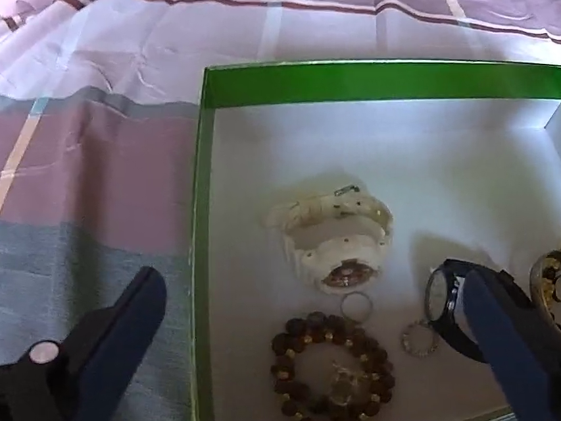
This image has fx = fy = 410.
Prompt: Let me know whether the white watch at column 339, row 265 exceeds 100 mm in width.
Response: Nope.

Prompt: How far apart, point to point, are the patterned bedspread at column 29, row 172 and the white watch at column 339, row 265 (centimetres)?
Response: 24.8

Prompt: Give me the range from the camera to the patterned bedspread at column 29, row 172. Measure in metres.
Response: 0.262

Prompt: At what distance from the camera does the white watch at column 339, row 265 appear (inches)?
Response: 7.9

